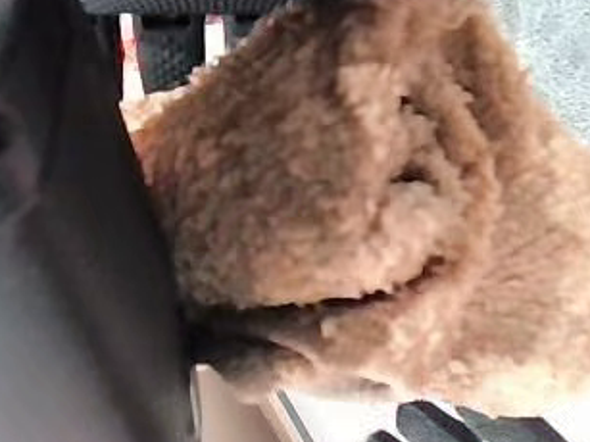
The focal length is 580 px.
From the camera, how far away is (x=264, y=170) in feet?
0.25

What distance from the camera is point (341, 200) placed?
0.08m

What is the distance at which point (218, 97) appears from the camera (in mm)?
81

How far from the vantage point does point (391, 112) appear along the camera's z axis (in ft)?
0.24

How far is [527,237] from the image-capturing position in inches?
3.62

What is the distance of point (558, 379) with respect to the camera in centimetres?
10.1

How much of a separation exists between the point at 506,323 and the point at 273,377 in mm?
36

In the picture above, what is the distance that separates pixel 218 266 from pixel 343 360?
0.073ft

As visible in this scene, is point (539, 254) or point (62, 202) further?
point (539, 254)

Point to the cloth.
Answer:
[398,206]

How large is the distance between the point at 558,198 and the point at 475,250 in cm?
1.8

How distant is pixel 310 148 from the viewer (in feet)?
0.25

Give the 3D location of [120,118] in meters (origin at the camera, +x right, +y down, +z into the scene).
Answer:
(-0.021, -0.013, 0.068)

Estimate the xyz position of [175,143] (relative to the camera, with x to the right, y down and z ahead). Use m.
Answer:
(-0.017, -0.011, 0.082)

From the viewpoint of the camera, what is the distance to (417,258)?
8.1 centimetres

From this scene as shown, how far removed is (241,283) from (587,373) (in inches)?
2.36

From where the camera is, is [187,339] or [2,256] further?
[187,339]

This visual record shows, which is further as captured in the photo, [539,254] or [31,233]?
[539,254]
